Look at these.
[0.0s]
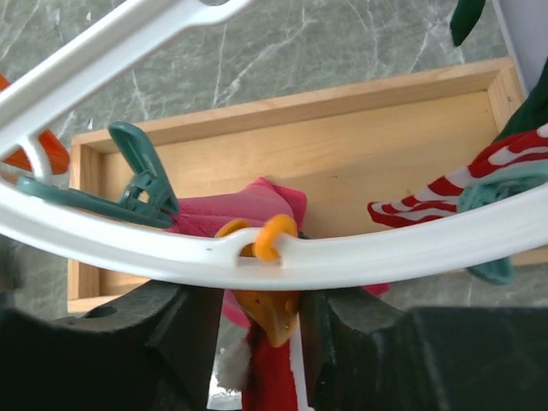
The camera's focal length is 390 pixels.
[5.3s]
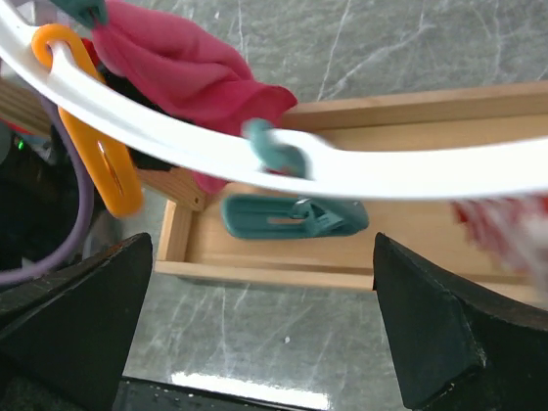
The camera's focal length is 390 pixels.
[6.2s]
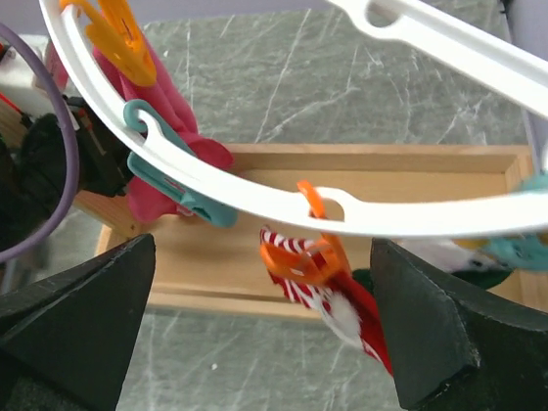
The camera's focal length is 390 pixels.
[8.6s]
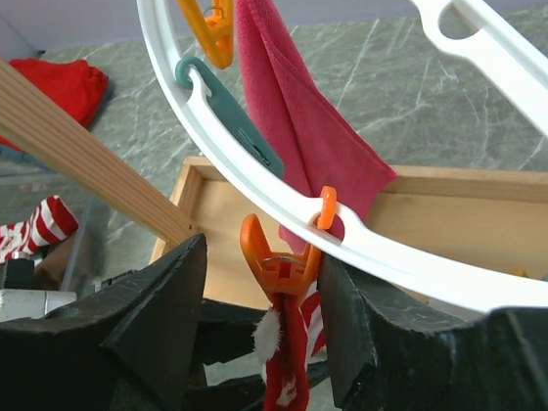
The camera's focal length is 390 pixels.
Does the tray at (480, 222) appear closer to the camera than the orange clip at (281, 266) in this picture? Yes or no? no
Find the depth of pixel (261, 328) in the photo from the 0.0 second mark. 13.3 cm
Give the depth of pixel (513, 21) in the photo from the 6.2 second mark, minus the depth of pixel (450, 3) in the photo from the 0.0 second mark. 13.6 cm
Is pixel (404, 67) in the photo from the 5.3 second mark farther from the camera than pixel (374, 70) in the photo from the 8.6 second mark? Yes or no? no
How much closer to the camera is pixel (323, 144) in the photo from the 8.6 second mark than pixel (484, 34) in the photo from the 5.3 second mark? 14.4 cm
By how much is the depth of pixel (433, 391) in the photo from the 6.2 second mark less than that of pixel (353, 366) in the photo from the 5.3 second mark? 35.8 cm
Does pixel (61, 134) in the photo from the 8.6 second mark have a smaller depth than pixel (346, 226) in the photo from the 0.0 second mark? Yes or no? yes
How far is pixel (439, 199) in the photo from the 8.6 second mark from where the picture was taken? 51.1 cm
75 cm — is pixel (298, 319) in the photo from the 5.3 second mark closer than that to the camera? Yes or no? yes
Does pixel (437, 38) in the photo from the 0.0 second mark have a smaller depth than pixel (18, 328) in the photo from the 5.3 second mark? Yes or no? no
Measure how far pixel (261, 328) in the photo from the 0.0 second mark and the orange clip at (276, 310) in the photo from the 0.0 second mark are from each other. 1.7 cm
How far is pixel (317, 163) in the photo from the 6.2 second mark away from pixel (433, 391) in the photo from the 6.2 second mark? 48.4 cm
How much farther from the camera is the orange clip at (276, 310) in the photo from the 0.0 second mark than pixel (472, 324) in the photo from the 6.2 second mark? 4.8 cm
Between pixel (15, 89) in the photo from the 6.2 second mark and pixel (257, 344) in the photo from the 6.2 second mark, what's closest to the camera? pixel (15, 89) in the photo from the 6.2 second mark
